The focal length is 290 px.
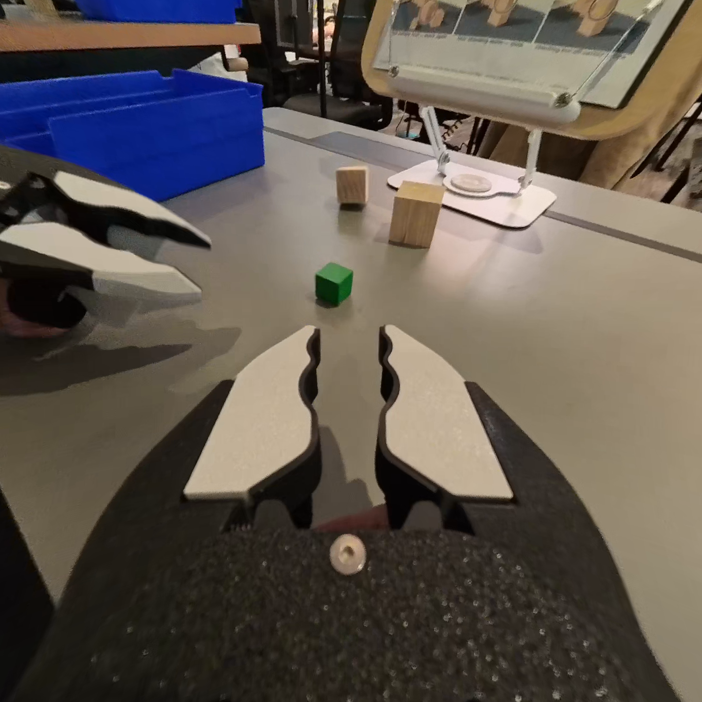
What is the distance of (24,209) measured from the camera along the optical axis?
0.575ft

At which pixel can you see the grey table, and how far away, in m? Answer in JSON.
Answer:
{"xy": [532, 323], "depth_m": 0.267}

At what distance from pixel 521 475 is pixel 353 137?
751 mm

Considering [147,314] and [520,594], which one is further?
[147,314]

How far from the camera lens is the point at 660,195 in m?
2.389

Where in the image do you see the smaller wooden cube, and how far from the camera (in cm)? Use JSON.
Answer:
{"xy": [352, 186], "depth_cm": 38.9}

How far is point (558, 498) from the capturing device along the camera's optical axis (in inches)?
2.43

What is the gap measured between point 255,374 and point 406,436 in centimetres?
5.1

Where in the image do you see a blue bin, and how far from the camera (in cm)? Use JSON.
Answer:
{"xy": [152, 129], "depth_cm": 34.5}

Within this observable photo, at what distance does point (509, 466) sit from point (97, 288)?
0.712 ft

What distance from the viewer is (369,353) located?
0.774 ft

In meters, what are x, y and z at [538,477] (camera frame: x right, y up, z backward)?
(0.042, -0.028, -0.066)

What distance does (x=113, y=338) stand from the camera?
237mm

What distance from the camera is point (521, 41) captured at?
0.291 m

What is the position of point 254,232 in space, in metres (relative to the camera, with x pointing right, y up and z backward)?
(-0.117, 0.143, -0.356)

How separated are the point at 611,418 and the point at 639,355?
84mm

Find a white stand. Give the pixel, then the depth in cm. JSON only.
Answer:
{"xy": [490, 193], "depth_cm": 43.7}

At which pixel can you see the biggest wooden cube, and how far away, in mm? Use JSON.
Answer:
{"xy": [416, 214], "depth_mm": 322}

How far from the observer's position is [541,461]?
69 mm

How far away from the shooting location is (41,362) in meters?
0.219

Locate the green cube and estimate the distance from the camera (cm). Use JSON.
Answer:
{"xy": [333, 283], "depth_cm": 25.7}

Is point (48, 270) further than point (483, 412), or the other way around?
point (48, 270)

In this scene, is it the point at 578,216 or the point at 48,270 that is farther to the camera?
the point at 578,216
